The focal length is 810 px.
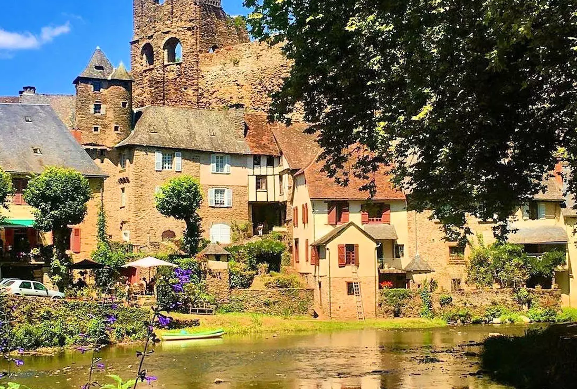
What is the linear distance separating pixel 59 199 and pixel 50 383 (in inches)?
710

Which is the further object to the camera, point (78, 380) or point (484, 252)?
point (484, 252)

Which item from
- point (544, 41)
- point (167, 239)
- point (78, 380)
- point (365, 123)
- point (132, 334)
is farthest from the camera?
point (167, 239)

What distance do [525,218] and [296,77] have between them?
2829 cm

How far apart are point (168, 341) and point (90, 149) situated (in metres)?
22.1

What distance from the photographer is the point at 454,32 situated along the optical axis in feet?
42.9

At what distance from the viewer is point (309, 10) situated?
16.3 m

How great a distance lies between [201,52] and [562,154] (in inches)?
1957

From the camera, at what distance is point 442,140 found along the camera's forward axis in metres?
14.1

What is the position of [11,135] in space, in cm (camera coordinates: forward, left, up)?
(4281, 1458, 313)

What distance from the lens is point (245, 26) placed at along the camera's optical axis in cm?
6303

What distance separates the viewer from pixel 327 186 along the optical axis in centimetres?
4064

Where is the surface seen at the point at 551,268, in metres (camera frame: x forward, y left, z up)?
(39.36, -12.79, -3.60)

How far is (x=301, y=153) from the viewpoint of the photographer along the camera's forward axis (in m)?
47.4

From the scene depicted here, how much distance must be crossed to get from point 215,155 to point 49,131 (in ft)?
31.7

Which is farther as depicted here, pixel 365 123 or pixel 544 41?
pixel 365 123

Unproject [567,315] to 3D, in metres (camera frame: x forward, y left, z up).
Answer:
(36.93, -12.69, -5.54)

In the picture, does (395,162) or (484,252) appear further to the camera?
(484,252)

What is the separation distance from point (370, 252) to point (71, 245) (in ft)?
50.3

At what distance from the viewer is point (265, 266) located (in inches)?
1635

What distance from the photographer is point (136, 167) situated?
46483mm

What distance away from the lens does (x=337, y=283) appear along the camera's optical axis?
37.5 metres

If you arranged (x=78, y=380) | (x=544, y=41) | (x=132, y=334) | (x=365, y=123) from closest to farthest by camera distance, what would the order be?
(x=544, y=41) → (x=365, y=123) → (x=78, y=380) → (x=132, y=334)
